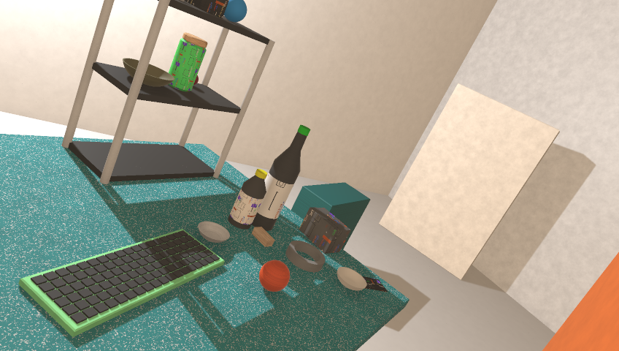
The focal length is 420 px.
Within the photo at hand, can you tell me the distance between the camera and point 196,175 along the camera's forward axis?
127.7 cm

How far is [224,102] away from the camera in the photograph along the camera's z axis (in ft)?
4.14

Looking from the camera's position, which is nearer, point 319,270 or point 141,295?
point 141,295

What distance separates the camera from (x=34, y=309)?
2.021 ft

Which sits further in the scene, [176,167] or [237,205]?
[176,167]

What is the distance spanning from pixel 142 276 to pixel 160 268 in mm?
50

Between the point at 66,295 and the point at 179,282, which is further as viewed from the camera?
the point at 179,282

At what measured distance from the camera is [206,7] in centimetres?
103.7

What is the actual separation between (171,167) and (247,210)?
0.29 metres

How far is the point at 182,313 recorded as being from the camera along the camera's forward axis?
74.2cm

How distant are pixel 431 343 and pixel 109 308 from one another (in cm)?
211.9

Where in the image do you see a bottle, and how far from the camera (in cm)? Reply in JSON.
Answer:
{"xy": [248, 201], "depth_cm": 108.7}

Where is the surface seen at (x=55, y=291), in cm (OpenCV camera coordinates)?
(-38.4, 17.5, 64.0)

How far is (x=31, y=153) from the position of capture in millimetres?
989

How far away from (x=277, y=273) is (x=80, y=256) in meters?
0.37

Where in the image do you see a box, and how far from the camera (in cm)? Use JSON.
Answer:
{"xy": [324, 229], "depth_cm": 120.4}

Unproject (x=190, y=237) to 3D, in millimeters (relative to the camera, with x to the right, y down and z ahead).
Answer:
(-262, 136, 938)

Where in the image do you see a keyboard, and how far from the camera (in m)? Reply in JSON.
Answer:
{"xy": [118, 279], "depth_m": 0.721}

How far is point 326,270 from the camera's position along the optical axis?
1113mm

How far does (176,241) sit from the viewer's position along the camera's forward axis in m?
0.90
